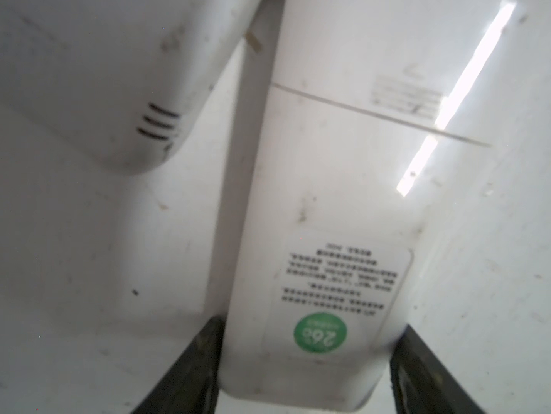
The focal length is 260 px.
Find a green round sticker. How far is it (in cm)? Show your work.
Pixel: (319, 329)
Edges: (294, 332), (346, 332)
Apparent size = 346 - 294 = 52 px
Physical size ≈ 1.6 cm
Distance from the camera = focal length × physical size / apparent size = 260 × 1.6 / 52 = 8.0 cm
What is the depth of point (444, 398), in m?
0.06
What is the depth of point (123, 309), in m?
0.09
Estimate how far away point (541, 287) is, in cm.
9.3
